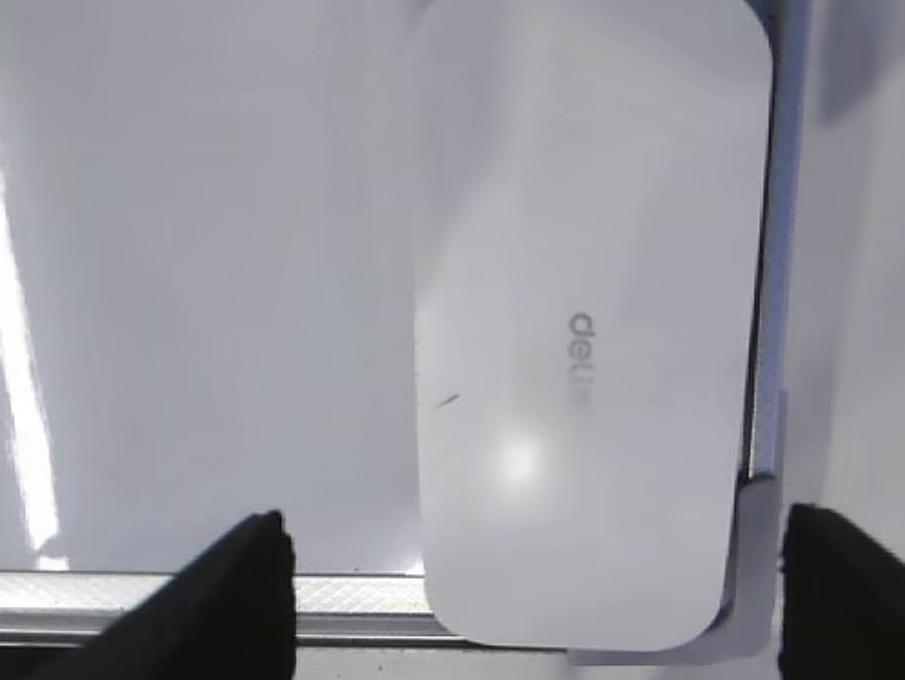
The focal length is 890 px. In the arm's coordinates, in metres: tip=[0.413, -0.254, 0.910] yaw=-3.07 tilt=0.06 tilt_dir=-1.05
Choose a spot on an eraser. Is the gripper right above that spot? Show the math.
Eraser: pixel (584, 324)
Spot straight below the gripper: (535, 424)
Gap right in the picture ≈ 0.009 m
Gap up in the picture ≈ 0.019 m
Picture right, in the arm's axes = (cos(yaw), sin(yaw)) = (cos(-3.07), sin(-3.07)) = (-0.997, -0.072)
Picture up, in the arm's axes = (-sin(yaw), cos(yaw)) = (0.072, -0.997)
Move = gap right * picture right + gap up * picture up = 0.009 * (-0.997, -0.072) + 0.019 * (0.072, -0.997) = (-0.008, -0.020) m
Target = tip + move = (0.413, -0.254) + (-0.008, -0.020) = (0.405, -0.274) m
Length of the move = sqrt((-0.008)^2 + (-0.020)^2) = 0.022 m
Lined up (within 0.02 m)? 0.022 >= 0.02, so no
